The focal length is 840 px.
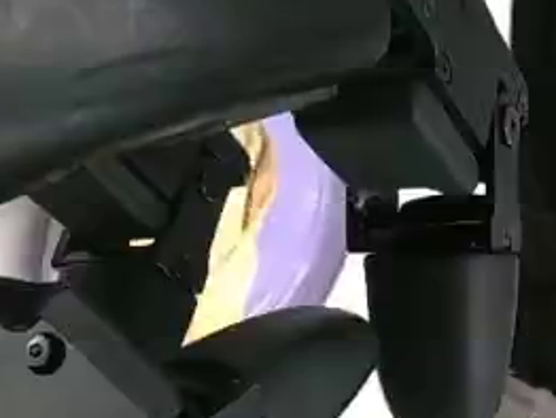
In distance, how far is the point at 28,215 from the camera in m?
0.34

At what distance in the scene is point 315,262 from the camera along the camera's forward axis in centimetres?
46.6

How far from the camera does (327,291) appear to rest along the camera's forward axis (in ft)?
1.55

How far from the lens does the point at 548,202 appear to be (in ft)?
3.29

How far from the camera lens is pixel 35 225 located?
341 millimetres

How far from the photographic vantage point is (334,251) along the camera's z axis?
46.7 cm
